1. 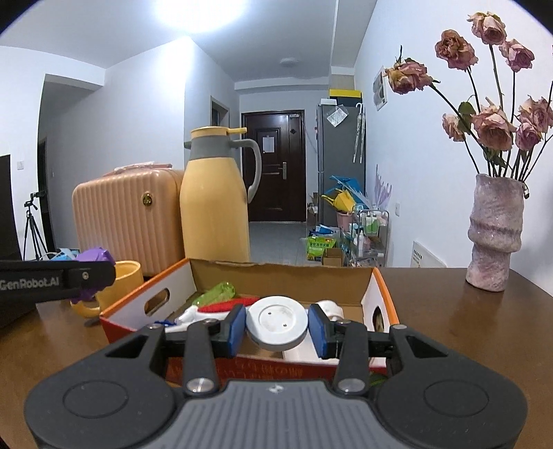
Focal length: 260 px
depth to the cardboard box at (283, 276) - 0.4 m
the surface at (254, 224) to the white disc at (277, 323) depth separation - 4.6 m
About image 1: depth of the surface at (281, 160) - 4.4 m
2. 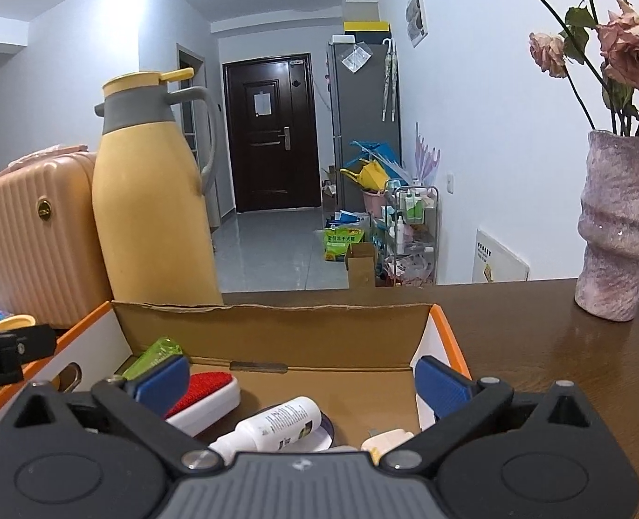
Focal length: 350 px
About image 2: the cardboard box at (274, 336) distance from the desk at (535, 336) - 0.3 m
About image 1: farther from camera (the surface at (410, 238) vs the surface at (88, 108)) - the surface at (88, 108)
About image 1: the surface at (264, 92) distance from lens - 4.1 m
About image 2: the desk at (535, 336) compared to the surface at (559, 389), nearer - the surface at (559, 389)
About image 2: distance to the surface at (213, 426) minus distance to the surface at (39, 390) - 0.2 m
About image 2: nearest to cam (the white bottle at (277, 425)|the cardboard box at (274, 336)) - the white bottle
